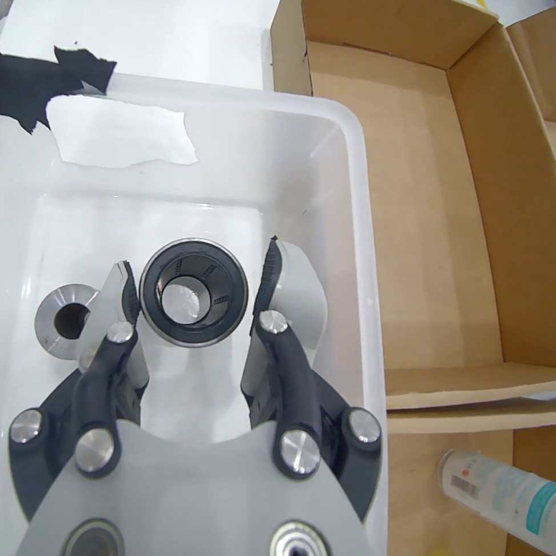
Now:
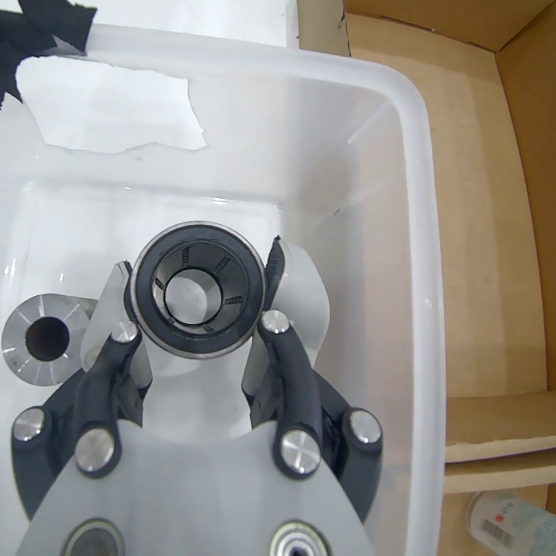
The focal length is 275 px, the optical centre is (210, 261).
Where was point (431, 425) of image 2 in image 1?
[374, 362]
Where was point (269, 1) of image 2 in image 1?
[246, 33]
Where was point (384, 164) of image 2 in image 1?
[335, 173]
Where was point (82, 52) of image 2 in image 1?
[103, 93]
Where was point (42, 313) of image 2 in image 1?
[72, 298]
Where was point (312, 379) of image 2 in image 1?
on the gripper
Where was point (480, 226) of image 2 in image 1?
[433, 221]
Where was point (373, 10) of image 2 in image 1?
[336, 38]
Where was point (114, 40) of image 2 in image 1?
[128, 84]
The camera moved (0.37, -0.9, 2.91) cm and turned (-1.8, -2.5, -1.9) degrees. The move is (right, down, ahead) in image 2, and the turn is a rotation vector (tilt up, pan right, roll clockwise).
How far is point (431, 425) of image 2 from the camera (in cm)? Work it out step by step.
Match in image 1: (374, 362)
Lens distortion: too large to triangulate
Depth by eye: about 7.4 cm
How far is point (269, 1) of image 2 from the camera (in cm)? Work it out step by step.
Match in image 1: (246, 33)
Lens distortion: too large to triangulate
Depth by eye: about 21.8 cm
